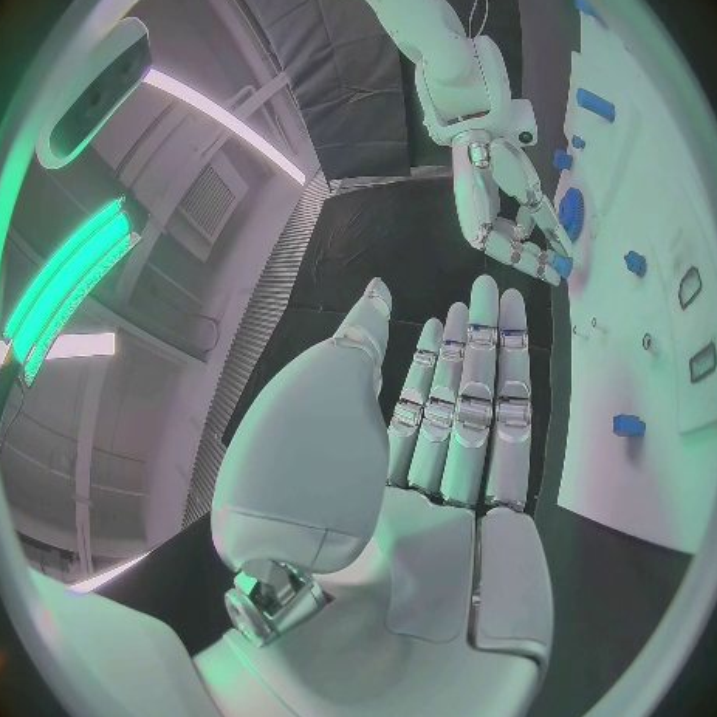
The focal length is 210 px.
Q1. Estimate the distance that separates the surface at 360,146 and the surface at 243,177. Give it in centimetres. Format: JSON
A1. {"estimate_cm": 150.6}

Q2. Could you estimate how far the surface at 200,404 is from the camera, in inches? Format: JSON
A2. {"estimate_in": 53.9}

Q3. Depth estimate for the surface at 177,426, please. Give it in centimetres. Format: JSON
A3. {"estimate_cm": 137.6}

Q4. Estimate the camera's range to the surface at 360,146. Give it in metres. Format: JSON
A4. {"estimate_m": 1.046}

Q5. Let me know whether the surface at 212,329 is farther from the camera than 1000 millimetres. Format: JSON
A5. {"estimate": true}

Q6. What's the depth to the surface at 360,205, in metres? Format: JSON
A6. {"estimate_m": 1.163}

